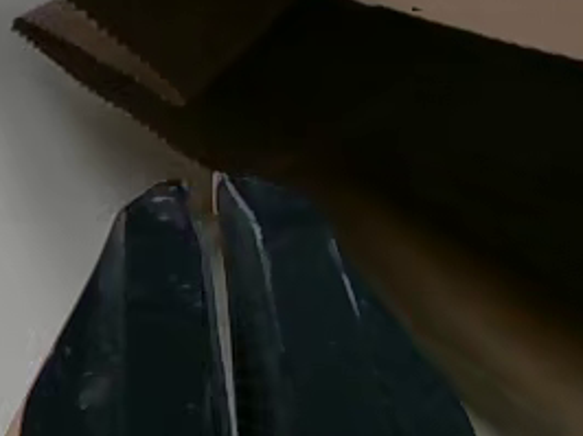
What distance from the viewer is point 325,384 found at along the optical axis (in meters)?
0.07

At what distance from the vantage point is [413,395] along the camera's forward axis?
69mm

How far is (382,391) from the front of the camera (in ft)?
0.22

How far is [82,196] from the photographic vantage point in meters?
0.17

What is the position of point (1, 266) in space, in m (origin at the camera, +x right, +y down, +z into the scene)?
(-0.056, 0.010, 0.163)

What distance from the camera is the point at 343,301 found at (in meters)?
0.07

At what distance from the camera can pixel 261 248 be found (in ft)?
0.25

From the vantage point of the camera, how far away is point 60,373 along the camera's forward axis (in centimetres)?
6.7

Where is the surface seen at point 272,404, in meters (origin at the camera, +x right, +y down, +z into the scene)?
(-0.002, 0.014, 0.067)

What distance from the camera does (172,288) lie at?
7.1 cm

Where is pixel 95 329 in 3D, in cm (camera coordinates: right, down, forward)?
(-1.6, 0.9, 6.9)

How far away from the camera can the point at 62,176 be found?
17.5 centimetres
